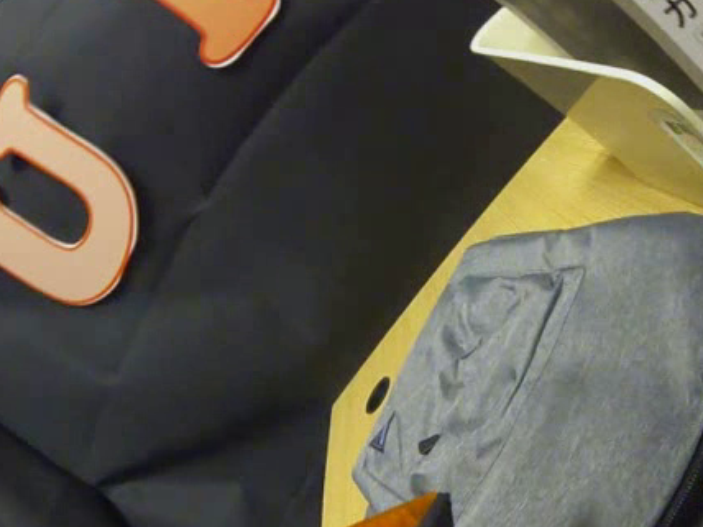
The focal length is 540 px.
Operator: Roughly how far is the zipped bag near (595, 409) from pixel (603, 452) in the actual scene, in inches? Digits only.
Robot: 1.2
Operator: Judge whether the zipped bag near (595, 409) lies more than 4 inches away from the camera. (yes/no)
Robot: yes
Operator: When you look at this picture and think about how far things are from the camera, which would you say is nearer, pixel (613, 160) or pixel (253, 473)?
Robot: pixel (613, 160)
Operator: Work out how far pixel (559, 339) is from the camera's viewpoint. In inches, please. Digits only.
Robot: 12.0
